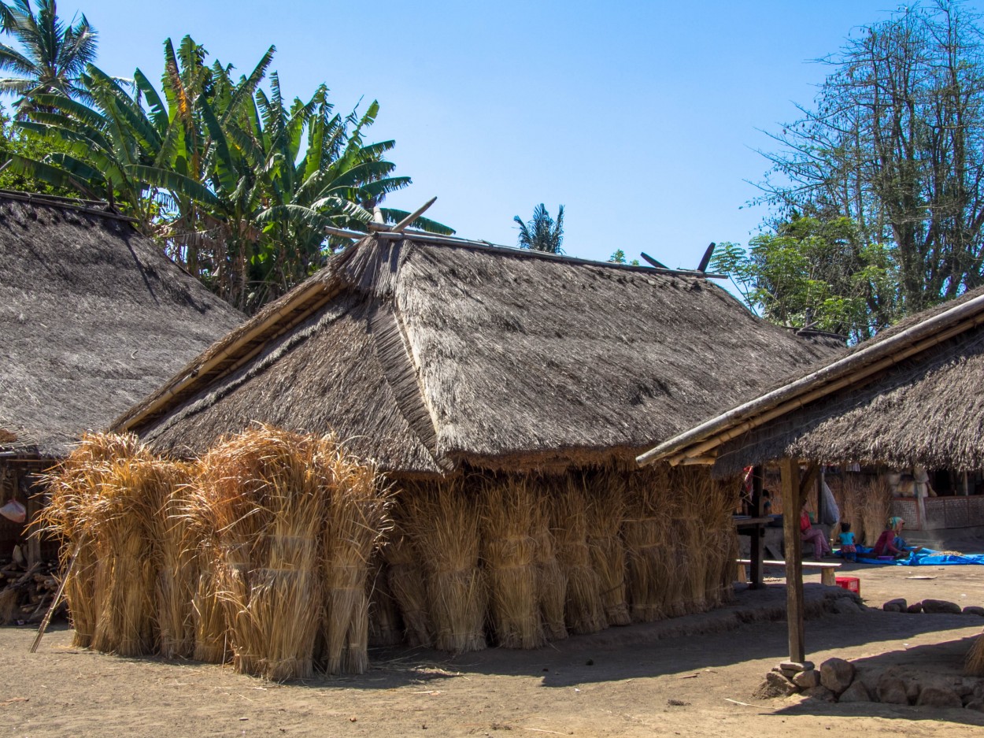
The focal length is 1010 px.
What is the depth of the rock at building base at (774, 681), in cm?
647.3
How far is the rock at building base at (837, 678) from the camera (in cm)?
626.2
